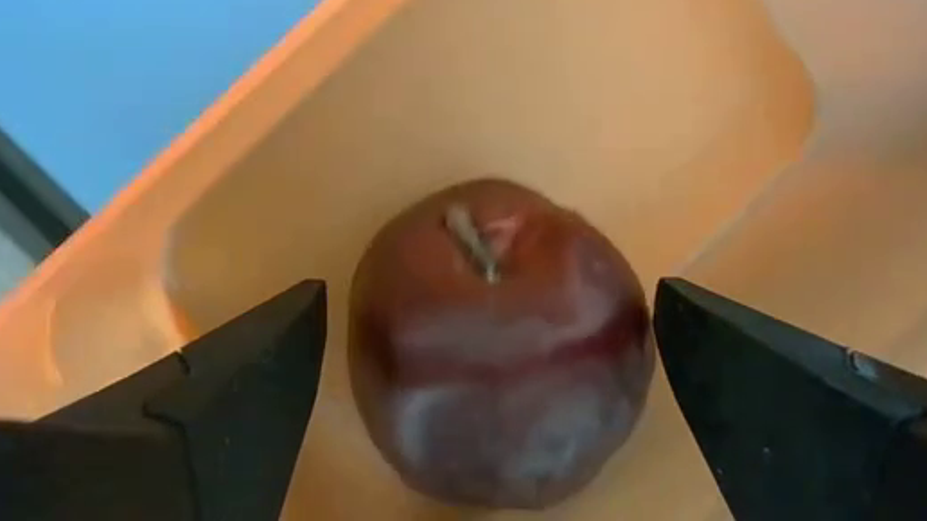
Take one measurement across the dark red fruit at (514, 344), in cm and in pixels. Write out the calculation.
Actual span: about 5.7 cm
Edges: (349, 344), (653, 344)
Span in the image = 653 - 349 = 304 px
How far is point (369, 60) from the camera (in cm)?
14.7
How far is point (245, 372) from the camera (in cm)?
7.1
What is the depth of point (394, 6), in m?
0.14
